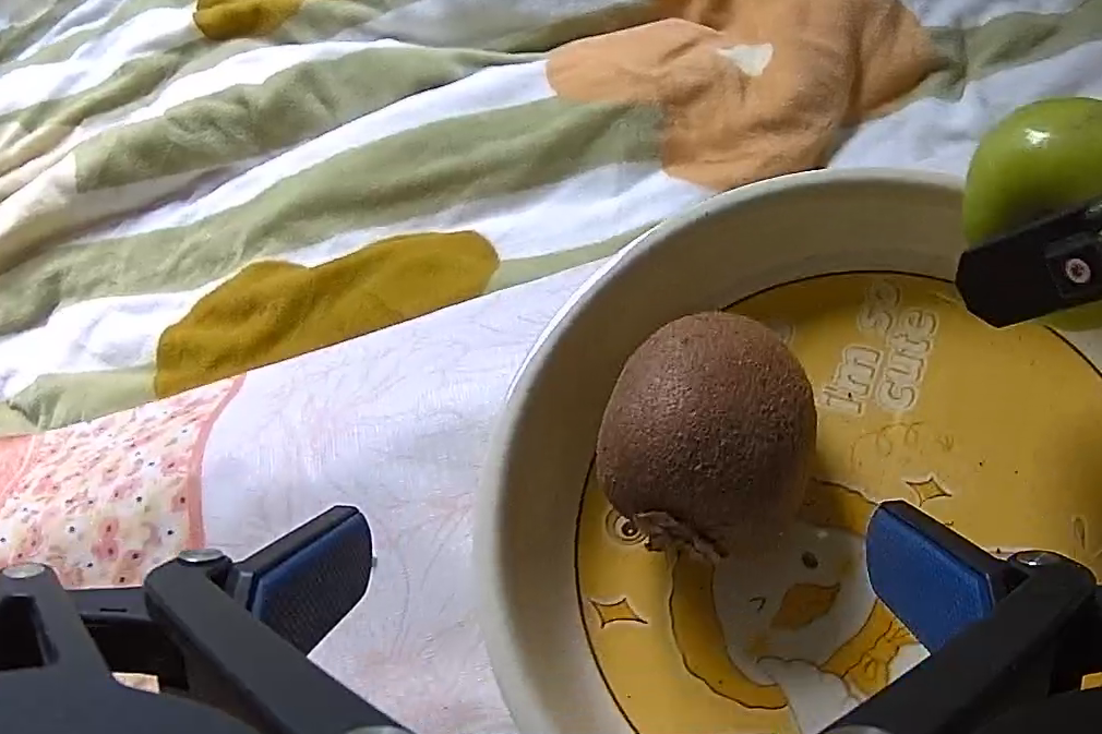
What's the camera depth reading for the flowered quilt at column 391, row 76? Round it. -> 62 centimetres
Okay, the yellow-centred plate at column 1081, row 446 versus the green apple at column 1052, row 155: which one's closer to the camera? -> The green apple
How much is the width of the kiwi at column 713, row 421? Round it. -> 5 centimetres
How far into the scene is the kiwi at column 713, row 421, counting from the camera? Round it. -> 18 centimetres
